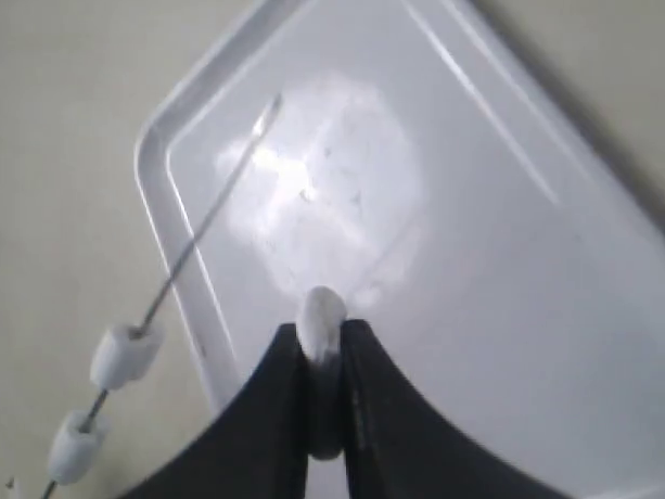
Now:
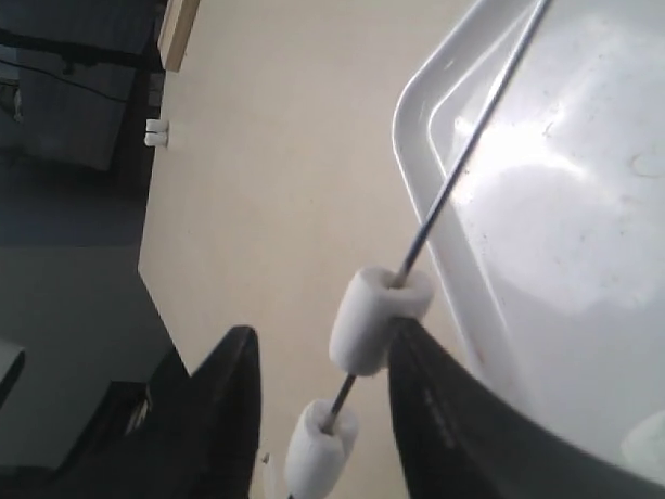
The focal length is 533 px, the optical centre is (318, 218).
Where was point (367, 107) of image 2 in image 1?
[115, 141]
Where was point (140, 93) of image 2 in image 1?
out of view
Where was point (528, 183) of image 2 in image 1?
[241, 213]
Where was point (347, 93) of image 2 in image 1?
[97, 126]
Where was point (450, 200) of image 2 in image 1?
[185, 226]
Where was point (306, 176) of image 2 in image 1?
[56, 204]
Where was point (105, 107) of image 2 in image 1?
out of view
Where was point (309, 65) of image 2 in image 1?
[59, 95]
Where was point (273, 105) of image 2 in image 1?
[21, 131]
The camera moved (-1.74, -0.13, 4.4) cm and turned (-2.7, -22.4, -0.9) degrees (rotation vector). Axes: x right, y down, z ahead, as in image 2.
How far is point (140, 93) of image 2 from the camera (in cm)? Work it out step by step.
In image 1: out of view, so can't triangulate
Estimated depth ≈ 172.2 cm
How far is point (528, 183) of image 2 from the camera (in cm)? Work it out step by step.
In image 1: (241, 213)
Lens distortion: small
With the camera's turn undone = (241, 213) rotated by (2.7, 22.4, 0.9) degrees = (453, 188)
Disparity in x = 453 - 528 = -75 px
Pixels from centre = 453 - 318 = 135 px
Depth = (focal length × move right - pixels from centre × move ahead) / disparity = (533 × (-1.74) - 135 × 4.4) / (-75) = (-927.42 - 594) / (-75) = -1521.42 / (-75) = 20.3 cm
